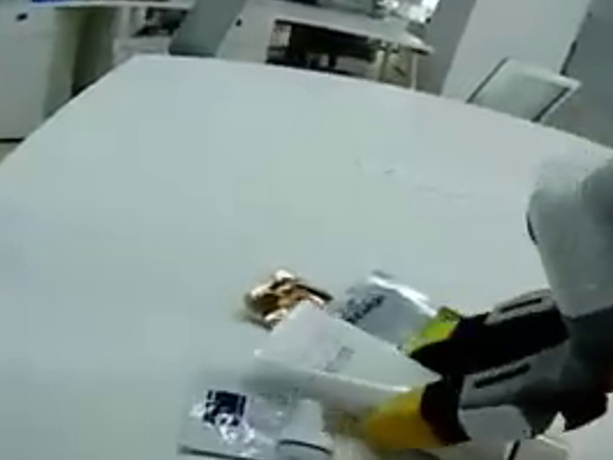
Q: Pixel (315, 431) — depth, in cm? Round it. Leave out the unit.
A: 23
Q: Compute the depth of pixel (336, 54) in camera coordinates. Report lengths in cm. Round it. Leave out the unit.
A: 336
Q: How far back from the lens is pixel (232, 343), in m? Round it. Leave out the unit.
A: 0.31
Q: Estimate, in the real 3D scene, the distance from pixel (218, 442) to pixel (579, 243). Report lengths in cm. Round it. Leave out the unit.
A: 20
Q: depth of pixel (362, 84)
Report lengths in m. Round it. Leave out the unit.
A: 1.10
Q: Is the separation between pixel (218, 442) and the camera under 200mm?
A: Nope
